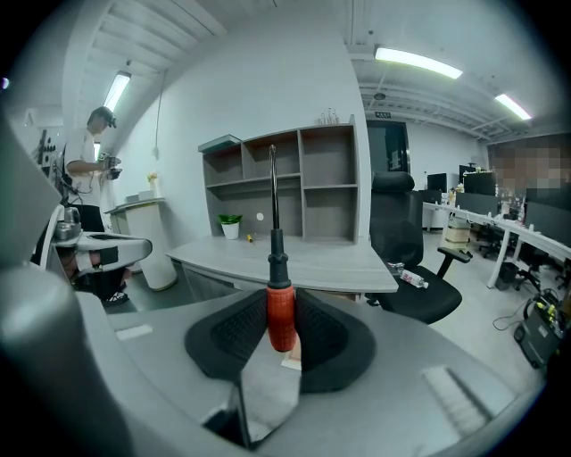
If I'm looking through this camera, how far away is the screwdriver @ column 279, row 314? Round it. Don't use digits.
ten centimetres
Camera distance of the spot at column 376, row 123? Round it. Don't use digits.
two hundred twenty-five centimetres
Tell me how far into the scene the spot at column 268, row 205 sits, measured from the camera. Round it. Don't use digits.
eighty-two centimetres
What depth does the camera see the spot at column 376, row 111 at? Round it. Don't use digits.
one hundred seventy-nine centimetres
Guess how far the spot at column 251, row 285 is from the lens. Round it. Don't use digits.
forty-eight centimetres
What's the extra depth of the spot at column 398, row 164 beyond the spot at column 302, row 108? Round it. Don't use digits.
one hundred ninety-five centimetres
